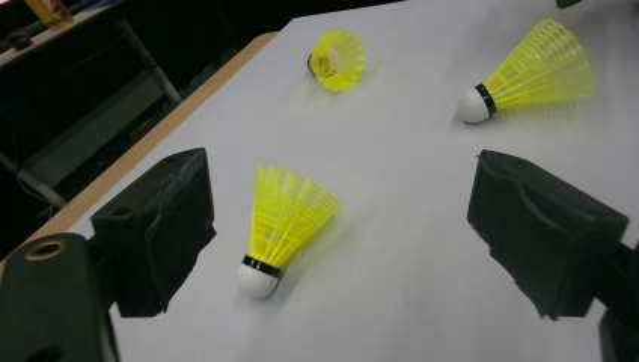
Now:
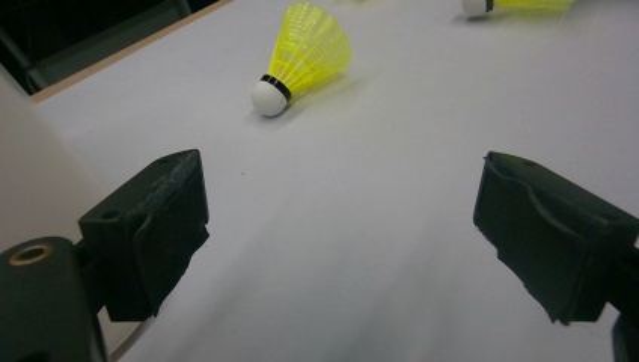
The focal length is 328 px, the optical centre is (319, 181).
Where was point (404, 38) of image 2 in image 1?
[391, 149]
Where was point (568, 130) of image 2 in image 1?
hidden
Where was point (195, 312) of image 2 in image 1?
out of view
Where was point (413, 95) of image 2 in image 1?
[418, 247]
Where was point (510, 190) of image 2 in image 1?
on the gripper
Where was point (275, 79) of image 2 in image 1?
[258, 261]
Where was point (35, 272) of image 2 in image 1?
on the gripper
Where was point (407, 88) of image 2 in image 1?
[409, 234]
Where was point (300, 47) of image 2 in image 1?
[281, 218]
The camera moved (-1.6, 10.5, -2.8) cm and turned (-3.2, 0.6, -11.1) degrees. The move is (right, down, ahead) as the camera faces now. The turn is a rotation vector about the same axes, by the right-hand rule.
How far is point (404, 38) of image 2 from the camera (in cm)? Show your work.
Same point in image 1: (391, 149)
Lens distortion: small
With the camera's turn undone = (391, 149) rotated by (3.2, -0.6, 11.1) degrees = (394, 145)
Parallax in y = 145 - 38 = 107 px
Pixels from centre = 145 - 181 = -36 px
Depth = (focal length * move down - pixels from centre * move ahead) / parallax = (328 * 10.5 - (-36) * (-2.8)) / 107 = (3444 - 100.8) / 107 = 3343.2 / 107 = 31.2 cm
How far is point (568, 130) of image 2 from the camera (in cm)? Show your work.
Same point in image 1: hidden, so can't triangulate
Depth: about 19.0 cm
